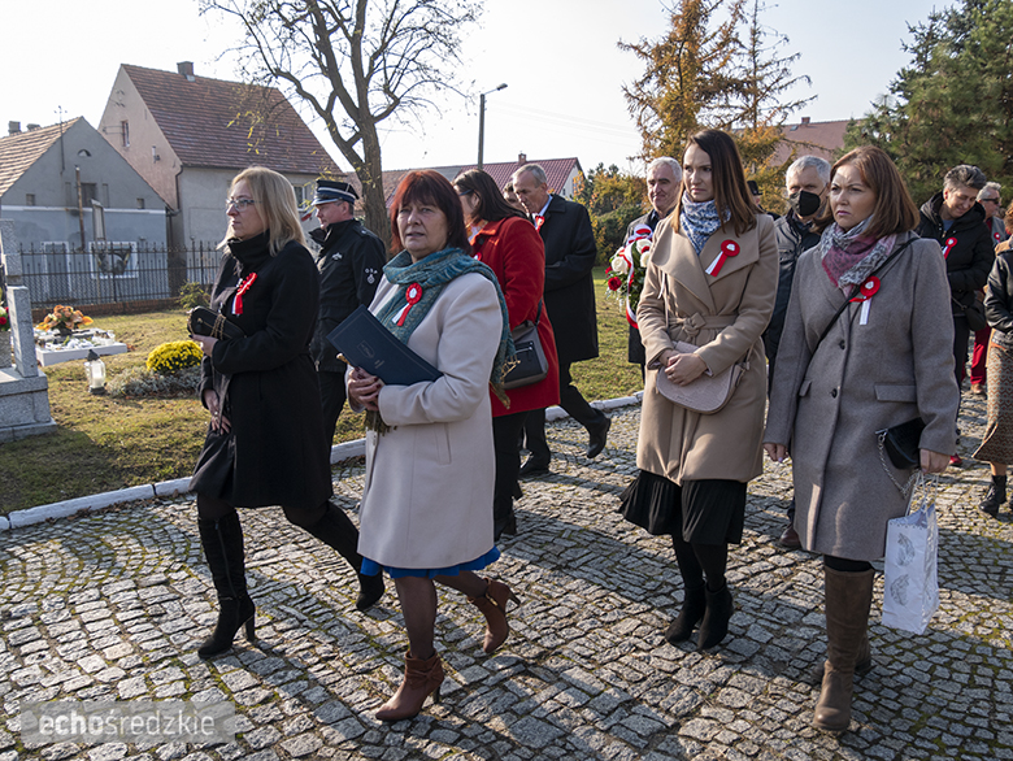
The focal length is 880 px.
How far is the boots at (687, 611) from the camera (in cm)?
317.0
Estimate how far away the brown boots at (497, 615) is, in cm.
308.0
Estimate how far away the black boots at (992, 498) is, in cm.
448.6
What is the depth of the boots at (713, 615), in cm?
314.0
